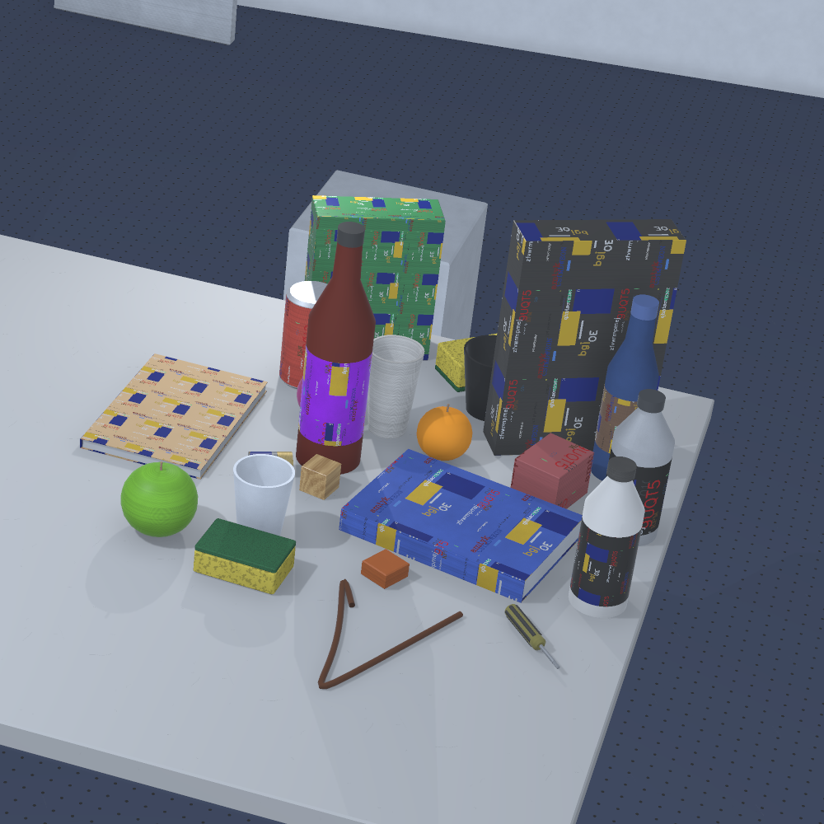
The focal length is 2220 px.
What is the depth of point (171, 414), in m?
2.615
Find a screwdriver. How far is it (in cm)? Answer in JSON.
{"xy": [527, 630], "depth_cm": 232.3}
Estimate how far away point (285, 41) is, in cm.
586.9
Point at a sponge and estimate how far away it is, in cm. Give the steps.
Location: (244, 555)
Opposite edges: (196, 542), (290, 569)
Apparent size = sqrt((290 - 196)^2 + (569 - 542)^2) = 98 px
True size ≈ 10.4 cm
Depth = focal length * true size / apparent size = 2220 * 10.4 / 98 = 235.6 cm
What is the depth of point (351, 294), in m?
2.464
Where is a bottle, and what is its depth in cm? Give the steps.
Location: (338, 360)
Opposite edges: (306, 343), (372, 350)
Apparent size = sqrt((372 - 306)^2 + (350 - 343)^2) = 66 px
True size ≈ 7.4 cm
Depth = focal length * true size / apparent size = 2220 * 7.4 / 66 = 248.9 cm
